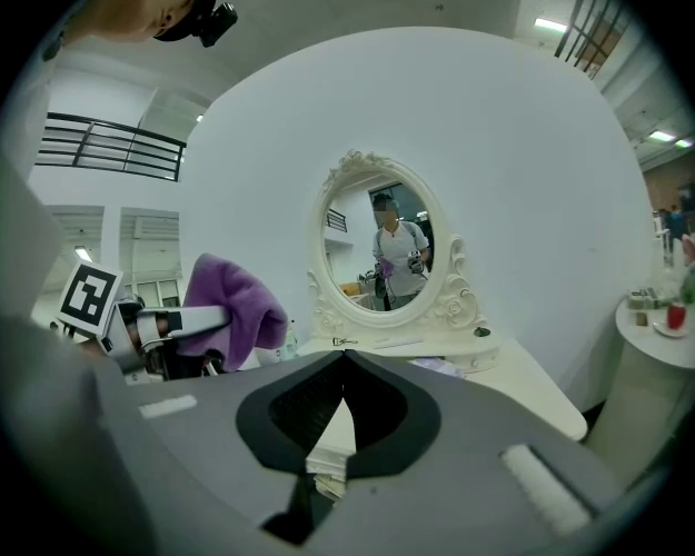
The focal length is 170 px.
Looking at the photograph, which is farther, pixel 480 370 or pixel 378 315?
pixel 378 315

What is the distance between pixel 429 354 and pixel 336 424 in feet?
1.104

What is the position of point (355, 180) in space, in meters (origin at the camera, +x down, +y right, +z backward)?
(-0.404, 0.033, -0.637)

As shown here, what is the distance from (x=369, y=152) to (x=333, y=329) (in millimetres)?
739

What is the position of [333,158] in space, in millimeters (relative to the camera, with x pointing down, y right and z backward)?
(-520, -63, -635)

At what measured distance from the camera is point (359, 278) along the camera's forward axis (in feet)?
2.301

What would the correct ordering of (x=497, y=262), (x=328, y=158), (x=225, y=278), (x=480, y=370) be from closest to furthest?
1. (x=225, y=278)
2. (x=480, y=370)
3. (x=497, y=262)
4. (x=328, y=158)

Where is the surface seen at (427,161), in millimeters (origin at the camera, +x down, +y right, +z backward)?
(-422, 294, -504)

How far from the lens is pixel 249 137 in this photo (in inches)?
33.10

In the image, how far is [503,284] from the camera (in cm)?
46.8

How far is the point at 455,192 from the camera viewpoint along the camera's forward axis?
0.489 metres

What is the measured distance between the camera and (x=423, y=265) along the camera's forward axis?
0.584m

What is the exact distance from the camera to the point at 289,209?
2.448 feet

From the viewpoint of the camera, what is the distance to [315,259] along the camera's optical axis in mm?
720

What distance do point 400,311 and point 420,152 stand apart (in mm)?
609

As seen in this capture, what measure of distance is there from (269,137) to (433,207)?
998mm

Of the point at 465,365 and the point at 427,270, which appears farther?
the point at 427,270

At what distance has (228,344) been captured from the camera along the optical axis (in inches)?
6.61

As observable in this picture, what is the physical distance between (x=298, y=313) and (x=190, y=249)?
149.0cm

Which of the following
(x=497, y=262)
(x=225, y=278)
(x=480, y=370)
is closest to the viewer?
(x=225, y=278)

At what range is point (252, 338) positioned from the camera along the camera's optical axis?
18.2 centimetres

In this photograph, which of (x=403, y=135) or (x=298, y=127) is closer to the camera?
(x=403, y=135)

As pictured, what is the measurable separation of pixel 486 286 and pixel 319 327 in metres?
0.687
